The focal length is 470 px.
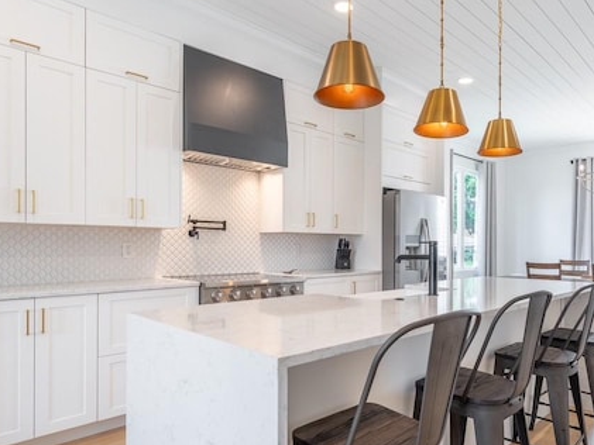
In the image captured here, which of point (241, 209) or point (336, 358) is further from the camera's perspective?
point (241, 209)

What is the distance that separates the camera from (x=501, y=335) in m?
2.48

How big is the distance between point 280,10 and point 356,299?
234 centimetres

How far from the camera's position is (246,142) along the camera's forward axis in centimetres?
361

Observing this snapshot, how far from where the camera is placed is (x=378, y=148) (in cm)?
464

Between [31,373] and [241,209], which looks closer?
[31,373]

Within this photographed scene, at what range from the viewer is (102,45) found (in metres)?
3.04

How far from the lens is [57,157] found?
113 inches

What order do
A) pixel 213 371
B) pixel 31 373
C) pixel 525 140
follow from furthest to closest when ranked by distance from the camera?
pixel 525 140 → pixel 31 373 → pixel 213 371

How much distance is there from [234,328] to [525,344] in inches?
41.7

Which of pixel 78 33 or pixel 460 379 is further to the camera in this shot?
pixel 78 33

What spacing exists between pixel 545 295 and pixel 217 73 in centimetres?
277

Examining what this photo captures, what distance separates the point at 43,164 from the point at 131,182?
0.53 m

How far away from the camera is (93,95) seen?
9.87 ft

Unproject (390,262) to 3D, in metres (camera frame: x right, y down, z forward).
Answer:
(0.92, 0.40, 4.53)

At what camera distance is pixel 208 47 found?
11.8 ft

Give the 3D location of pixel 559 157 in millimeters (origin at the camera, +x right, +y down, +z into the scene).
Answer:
(4383, -1089, 7595)

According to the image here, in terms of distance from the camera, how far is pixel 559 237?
7519mm

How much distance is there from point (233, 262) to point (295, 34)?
6.46ft

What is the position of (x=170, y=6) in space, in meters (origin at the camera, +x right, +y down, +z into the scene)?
(-0.88, -1.51, 3.40)

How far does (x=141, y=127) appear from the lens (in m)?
3.23

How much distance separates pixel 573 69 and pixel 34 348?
4.90 meters

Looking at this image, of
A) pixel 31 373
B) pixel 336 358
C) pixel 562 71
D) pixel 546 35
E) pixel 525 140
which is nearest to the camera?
pixel 336 358
